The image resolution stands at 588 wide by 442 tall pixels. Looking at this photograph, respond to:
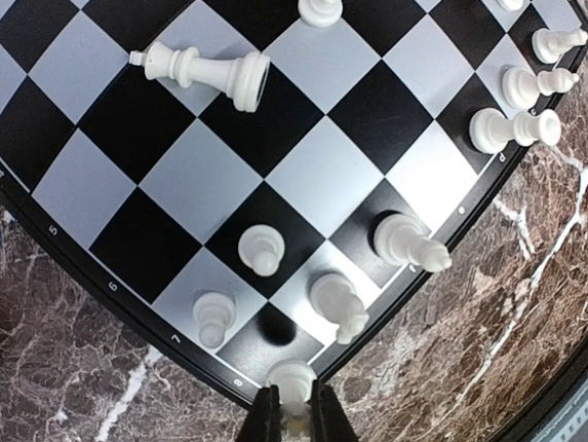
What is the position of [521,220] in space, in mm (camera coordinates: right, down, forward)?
(123, 0, 163)

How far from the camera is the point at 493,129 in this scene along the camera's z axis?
0.395ft

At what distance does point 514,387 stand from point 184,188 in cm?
23.5

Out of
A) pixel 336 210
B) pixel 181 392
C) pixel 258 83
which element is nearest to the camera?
pixel 258 83

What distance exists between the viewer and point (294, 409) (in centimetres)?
8.5

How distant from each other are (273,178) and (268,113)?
0.074ft

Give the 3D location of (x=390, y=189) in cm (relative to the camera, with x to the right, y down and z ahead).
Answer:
(3.6, -1.2, 12.9)

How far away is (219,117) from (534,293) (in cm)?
19.6

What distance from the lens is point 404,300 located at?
139 mm

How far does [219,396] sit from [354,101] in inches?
5.63

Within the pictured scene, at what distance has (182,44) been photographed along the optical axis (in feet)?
0.353

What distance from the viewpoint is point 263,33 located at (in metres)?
0.111

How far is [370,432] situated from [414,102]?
0.171 m

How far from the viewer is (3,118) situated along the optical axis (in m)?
0.100

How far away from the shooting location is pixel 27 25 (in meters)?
0.094

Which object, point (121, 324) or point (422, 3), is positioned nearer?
point (422, 3)

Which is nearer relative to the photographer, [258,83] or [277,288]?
[258,83]

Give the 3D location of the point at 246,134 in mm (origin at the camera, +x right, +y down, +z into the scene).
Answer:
(-16, -30, 117)

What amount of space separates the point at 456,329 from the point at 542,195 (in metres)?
0.089

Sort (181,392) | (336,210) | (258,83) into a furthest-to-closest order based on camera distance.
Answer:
(181,392), (336,210), (258,83)

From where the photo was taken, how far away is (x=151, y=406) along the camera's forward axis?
0.487ft

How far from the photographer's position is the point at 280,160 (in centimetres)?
12.1

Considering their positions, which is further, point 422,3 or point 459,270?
point 459,270
